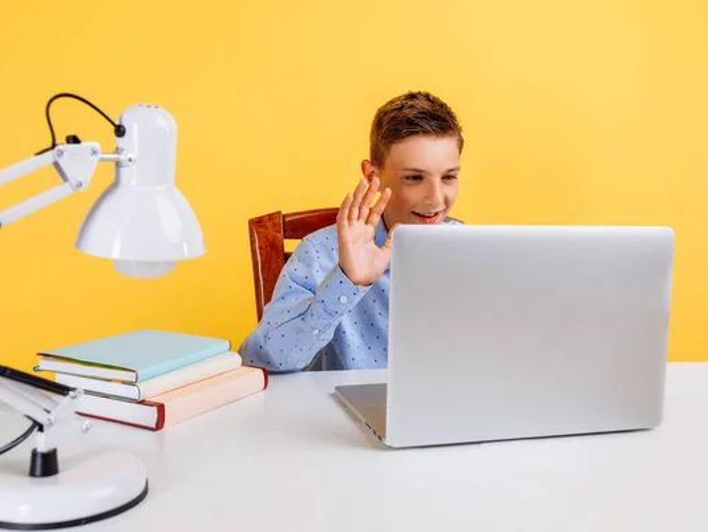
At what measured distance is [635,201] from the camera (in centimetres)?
246

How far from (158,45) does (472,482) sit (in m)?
1.59

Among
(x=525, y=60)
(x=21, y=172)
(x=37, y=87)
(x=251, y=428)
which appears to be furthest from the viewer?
(x=525, y=60)

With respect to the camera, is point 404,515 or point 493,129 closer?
point 404,515

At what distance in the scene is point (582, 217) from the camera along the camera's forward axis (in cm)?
242

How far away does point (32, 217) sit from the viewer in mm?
2042

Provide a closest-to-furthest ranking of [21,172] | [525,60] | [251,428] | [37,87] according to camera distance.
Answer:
[21,172] → [251,428] → [37,87] → [525,60]

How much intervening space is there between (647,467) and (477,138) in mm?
1569

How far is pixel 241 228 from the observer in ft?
7.12

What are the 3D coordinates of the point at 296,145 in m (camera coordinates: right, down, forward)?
(-0.15, -0.32, 2.18)

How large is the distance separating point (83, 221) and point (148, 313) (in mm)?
1518

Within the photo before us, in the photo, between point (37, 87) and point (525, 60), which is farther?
point (525, 60)

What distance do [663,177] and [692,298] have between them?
15.2 inches

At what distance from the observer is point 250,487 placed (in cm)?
78

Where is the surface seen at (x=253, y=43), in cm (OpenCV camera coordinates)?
(-26, -58, 212)

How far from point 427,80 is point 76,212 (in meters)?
1.00

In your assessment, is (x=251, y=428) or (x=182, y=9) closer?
(x=251, y=428)

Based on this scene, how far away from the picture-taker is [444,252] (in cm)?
86

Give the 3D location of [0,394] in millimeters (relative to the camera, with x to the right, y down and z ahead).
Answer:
(-300, 109, 696)

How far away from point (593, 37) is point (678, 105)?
34cm

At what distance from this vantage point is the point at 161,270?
68cm

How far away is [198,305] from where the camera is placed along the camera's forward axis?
86.1 inches

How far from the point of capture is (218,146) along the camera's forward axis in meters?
2.12
